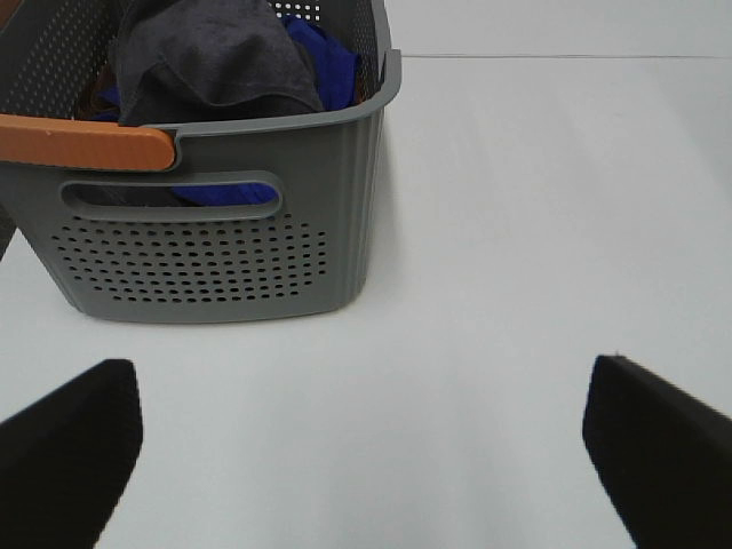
### Suppose you trimmed away the left half of the picture. Would most of the grey perforated basket located at (219, 245) remain?
[a] no [b] yes
[a] no

### Sliding the camera sideways to get the dark charcoal-grey terry towel located at (219, 58) out of the shot quickest, which way should it move, left or right?
[a] left [b] right
[b] right

